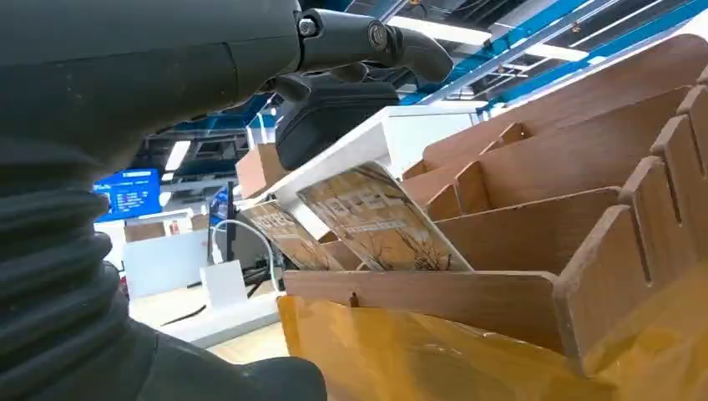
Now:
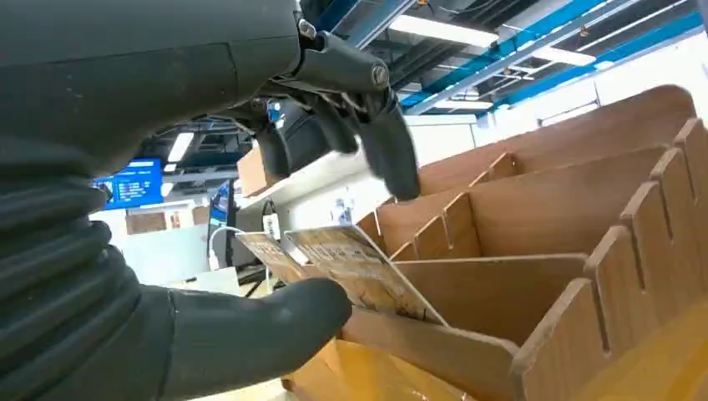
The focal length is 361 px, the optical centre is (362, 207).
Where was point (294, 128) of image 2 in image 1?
[294, 123]
